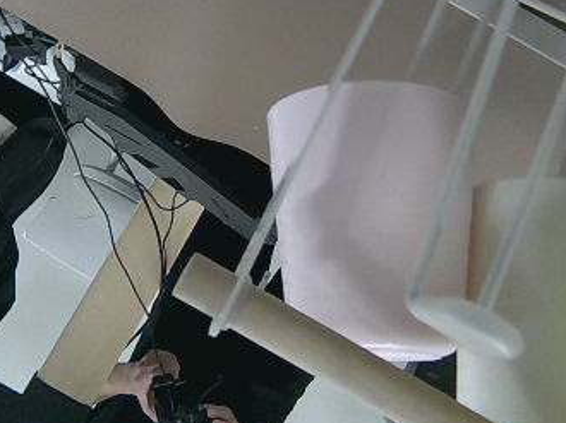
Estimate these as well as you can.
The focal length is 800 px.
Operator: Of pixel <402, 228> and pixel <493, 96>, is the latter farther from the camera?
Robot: yes
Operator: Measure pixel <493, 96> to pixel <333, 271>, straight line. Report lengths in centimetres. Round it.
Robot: 20 cm
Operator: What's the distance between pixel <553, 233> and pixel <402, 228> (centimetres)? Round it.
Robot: 5 cm
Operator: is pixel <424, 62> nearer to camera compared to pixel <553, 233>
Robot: no
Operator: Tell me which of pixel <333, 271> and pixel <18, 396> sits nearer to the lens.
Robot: pixel <333, 271>
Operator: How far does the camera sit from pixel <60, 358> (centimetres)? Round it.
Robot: 120 cm
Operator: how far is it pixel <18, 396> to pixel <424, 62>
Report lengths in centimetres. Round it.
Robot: 96 cm
